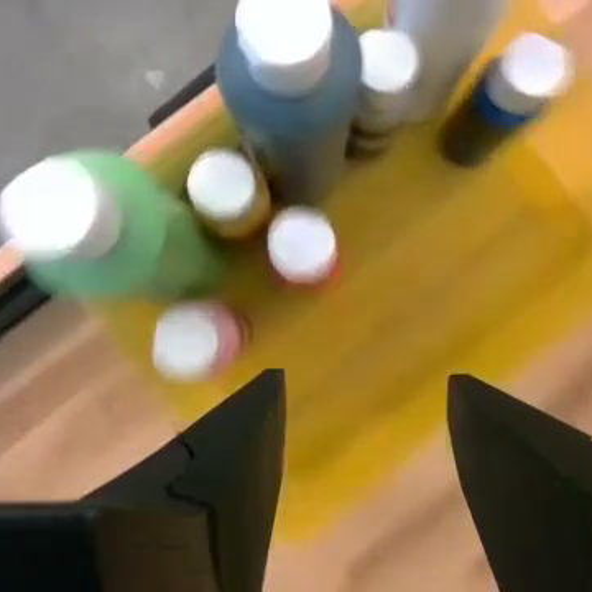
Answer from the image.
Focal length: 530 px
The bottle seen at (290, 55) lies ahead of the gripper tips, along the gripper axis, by 3 in.
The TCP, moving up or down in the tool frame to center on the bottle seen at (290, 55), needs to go 3 in up.
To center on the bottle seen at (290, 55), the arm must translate left.
